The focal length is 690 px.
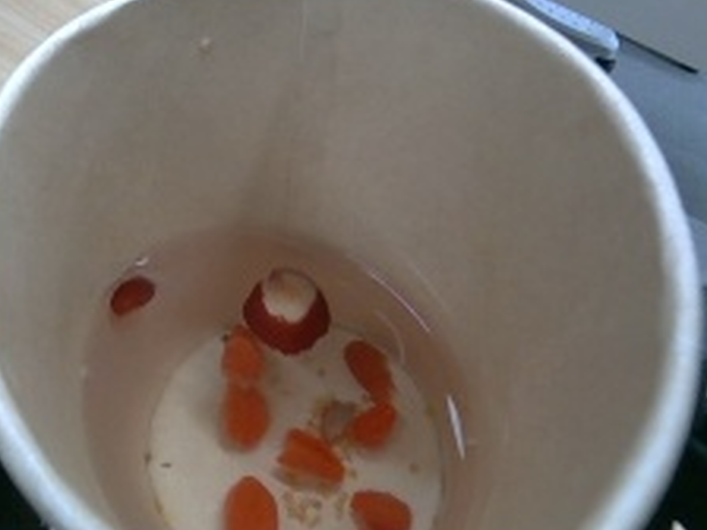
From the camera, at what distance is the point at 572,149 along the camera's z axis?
0.310 feet

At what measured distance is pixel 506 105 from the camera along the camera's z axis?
102mm

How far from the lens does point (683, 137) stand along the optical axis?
1.818 meters

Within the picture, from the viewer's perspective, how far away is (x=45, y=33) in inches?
16.98

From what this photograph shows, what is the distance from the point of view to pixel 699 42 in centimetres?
129.7

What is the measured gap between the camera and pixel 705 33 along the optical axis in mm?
1283
